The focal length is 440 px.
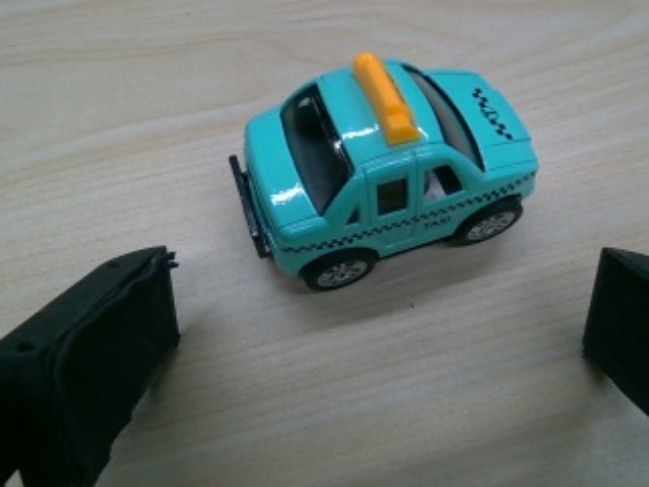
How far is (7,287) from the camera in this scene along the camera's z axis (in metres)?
0.108

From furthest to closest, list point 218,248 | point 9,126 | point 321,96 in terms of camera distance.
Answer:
point 9,126 → point 218,248 → point 321,96

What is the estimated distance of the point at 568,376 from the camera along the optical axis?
0.305 ft

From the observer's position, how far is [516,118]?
98 millimetres

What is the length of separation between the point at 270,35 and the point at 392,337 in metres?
0.106

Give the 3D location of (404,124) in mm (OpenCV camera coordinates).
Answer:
(14, -21, 79)

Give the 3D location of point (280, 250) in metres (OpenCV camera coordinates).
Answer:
(-0.009, 0.001, 0.090)

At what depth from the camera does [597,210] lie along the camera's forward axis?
0.111 metres

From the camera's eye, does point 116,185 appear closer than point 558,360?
No

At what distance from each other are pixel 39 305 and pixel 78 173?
0.038 meters

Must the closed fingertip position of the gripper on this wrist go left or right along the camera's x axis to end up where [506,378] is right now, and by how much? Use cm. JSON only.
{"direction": "right", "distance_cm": 2.5}

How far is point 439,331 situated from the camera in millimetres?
99

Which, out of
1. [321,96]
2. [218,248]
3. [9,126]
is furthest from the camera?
[9,126]

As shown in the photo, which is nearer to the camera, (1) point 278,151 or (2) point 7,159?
(1) point 278,151

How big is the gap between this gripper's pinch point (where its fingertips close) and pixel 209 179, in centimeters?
5.2

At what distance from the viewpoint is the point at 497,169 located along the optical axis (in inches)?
3.58

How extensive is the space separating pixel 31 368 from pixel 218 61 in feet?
0.365

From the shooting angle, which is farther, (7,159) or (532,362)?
(7,159)

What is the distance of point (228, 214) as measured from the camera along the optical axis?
115 millimetres

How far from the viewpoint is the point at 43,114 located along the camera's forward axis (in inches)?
5.24

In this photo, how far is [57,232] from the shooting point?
11.5 cm

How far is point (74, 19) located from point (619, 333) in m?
0.182

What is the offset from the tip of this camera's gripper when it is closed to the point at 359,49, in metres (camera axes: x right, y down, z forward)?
(-0.002, -0.070, 0.027)

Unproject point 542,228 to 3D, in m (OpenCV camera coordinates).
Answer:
(0.055, -0.004, 0.109)

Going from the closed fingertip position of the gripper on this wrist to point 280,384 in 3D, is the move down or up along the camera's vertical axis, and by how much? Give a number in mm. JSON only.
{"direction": "down", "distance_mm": 23}
